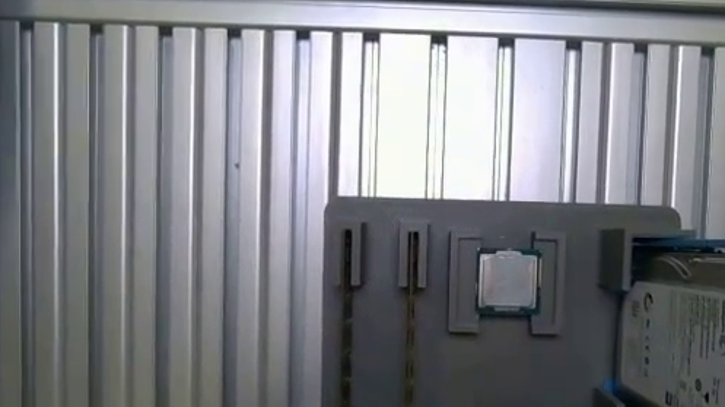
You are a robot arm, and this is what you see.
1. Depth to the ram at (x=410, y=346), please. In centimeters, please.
33.1 cm
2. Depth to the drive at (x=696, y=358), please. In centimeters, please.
24.3 cm
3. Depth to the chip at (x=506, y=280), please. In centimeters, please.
32.1 cm
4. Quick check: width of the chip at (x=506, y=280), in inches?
1.3 in
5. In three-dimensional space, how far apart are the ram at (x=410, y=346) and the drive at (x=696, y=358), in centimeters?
15.2 cm
